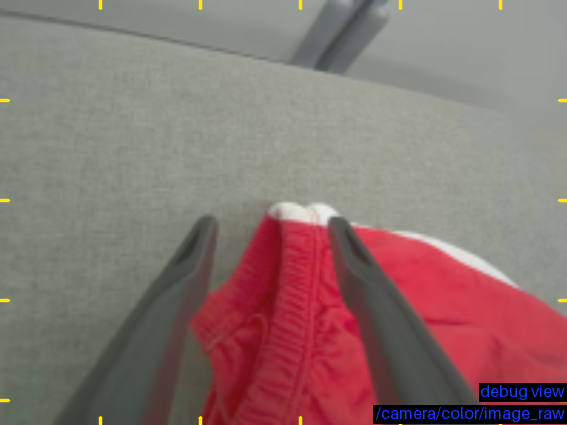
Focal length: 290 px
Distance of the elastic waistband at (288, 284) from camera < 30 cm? Yes
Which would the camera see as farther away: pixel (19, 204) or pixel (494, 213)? Pixel (494, 213)
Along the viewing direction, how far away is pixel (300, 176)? ~18.5 cm
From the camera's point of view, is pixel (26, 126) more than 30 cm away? No
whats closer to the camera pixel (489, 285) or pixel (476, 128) Pixel (489, 285)
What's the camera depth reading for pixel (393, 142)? ~21.9 cm
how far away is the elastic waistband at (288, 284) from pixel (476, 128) ~24.2 cm
